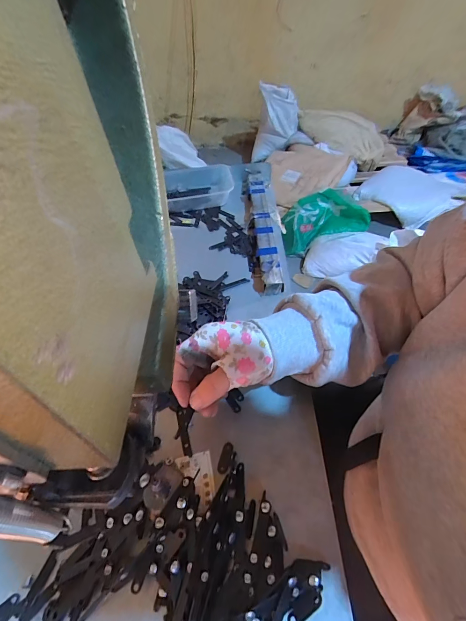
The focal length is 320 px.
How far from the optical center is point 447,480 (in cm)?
24.0

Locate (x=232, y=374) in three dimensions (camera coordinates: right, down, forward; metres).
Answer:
(0.000, 0.054, 0.274)

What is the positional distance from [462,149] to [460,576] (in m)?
2.79

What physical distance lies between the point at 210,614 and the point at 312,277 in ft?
4.84

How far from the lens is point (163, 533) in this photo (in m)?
0.27

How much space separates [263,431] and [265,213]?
1.251 feet

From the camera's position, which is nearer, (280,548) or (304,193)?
(280,548)

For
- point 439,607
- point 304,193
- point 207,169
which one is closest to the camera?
point 439,607

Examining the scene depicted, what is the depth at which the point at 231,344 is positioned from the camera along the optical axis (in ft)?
0.94

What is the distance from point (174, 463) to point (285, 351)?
0.532 ft

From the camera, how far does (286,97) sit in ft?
6.83

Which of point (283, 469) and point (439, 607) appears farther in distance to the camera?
point (283, 469)

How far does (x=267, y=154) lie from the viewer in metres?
2.35

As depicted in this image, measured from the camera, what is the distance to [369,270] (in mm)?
364

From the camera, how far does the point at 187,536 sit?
0.878 ft

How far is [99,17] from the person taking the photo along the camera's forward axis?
0.14m

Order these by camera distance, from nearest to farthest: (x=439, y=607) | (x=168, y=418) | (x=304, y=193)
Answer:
(x=439, y=607) < (x=168, y=418) < (x=304, y=193)

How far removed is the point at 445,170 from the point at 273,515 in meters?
2.50

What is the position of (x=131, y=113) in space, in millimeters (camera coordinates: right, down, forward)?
(-50, -97, 159)

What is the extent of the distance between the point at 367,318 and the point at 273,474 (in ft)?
0.59

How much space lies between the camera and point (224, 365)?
277 millimetres

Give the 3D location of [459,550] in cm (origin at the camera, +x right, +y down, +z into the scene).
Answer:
(15.6, 16.6, 22.2)

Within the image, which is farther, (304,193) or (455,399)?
(304,193)
